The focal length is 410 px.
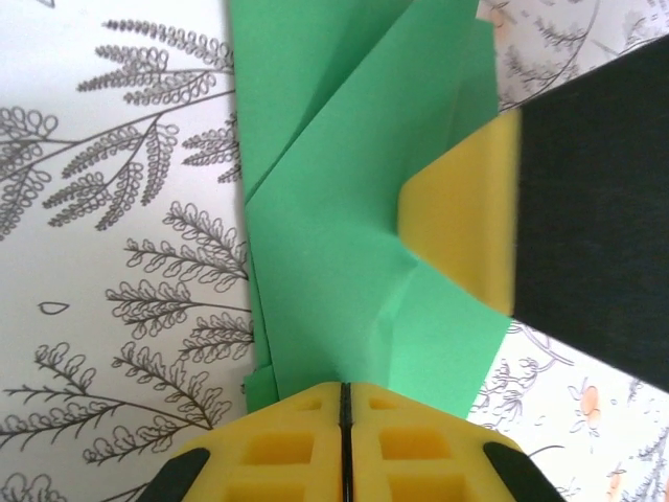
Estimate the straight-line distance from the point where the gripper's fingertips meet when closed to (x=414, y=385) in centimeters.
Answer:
3.2

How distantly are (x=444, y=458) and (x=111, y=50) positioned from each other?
0.095 metres

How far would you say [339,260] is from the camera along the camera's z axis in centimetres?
10.2

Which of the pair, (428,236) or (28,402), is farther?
(428,236)

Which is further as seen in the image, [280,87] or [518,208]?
[280,87]

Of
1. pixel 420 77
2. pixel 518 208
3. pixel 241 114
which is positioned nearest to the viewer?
pixel 518 208

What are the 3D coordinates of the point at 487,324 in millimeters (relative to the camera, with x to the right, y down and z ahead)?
(48, 24, 131)

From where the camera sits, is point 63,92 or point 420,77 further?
point 420,77

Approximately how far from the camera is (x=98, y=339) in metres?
0.077

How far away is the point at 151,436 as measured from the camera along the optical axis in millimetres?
82

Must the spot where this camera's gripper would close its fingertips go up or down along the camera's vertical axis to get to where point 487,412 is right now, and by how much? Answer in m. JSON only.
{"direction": "down", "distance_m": 0.020}

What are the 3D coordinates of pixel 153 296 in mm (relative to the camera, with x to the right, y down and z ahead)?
(-37, 9, 82)

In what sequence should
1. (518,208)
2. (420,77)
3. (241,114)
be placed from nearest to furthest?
(518,208), (241,114), (420,77)

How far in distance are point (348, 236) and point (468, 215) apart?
3.4cm

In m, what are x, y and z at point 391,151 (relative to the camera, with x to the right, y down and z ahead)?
(0.014, -0.027, 0.110)

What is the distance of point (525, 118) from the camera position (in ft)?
0.222

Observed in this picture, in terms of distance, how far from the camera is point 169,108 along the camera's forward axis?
0.084 metres

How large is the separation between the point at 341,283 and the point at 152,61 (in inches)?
2.52

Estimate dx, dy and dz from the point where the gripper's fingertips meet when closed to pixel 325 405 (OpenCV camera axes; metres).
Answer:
(-0.004, -0.005, -0.016)

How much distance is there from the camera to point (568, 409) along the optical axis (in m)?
0.163

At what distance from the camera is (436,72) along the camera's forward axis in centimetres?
11.9

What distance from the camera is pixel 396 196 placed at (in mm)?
110

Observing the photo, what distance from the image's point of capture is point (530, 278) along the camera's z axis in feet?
0.225

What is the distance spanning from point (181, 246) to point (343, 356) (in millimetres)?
48

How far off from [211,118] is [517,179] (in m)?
0.063

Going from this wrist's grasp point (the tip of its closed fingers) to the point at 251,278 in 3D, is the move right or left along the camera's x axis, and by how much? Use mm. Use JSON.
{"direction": "left", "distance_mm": 22}
